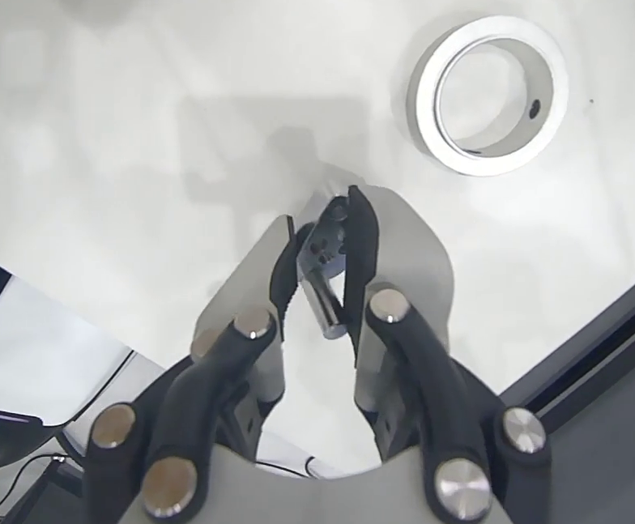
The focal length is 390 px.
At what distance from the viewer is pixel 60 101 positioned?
12.9 cm

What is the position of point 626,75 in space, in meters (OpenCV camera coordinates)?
(0.105, -0.063, 0.119)

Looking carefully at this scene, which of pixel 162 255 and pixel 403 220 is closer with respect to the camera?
pixel 403 220

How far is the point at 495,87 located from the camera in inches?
4.81

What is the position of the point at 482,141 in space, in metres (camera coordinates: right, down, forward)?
(0.056, -0.041, 0.130)

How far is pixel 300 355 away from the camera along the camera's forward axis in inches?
6.70

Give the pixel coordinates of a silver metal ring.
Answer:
(492, 95)

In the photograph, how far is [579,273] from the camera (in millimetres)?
151

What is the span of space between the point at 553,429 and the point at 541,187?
0.438 metres

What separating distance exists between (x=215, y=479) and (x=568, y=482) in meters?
0.611

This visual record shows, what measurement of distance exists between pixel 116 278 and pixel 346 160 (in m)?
0.102

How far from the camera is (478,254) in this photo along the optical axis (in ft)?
0.487

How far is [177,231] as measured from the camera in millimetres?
148

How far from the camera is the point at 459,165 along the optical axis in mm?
124

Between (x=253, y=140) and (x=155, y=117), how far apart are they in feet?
0.112

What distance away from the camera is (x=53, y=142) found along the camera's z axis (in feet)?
0.442

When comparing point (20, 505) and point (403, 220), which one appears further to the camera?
point (20, 505)

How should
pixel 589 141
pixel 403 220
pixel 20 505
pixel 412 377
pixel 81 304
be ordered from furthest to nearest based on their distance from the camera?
pixel 20 505, pixel 81 304, pixel 589 141, pixel 403 220, pixel 412 377

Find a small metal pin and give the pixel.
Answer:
(326, 296)
